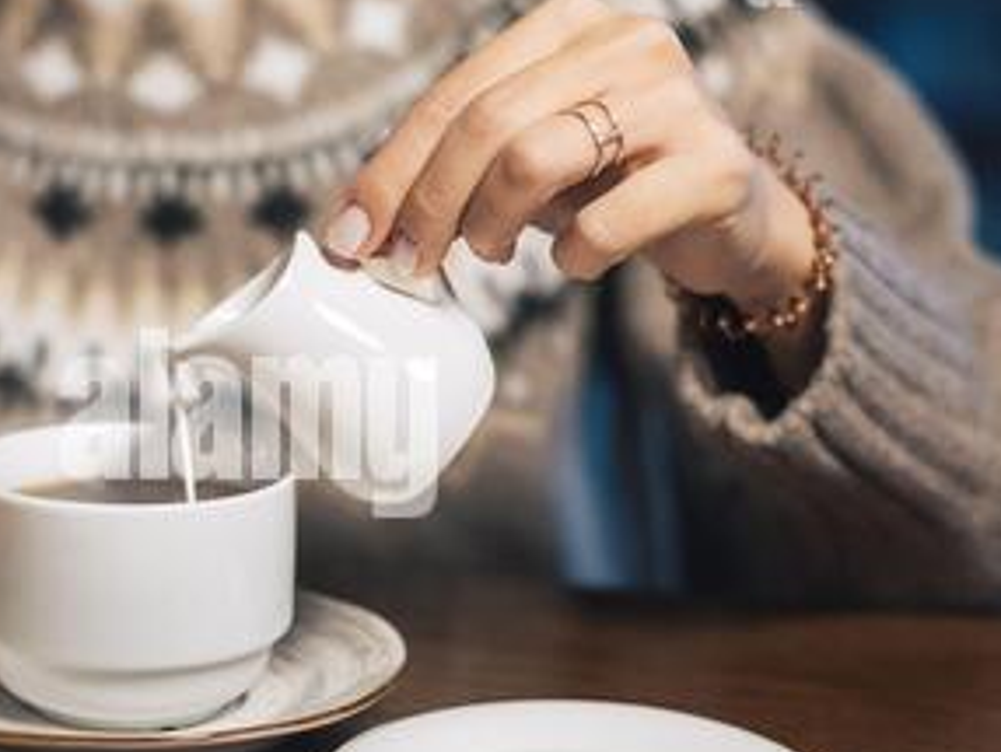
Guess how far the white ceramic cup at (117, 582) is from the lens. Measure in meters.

0.687 m

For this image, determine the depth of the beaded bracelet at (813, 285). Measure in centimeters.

84.2 cm

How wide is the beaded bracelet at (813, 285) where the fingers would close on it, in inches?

2.2 in

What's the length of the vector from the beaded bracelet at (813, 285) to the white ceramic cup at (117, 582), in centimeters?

26.8 cm

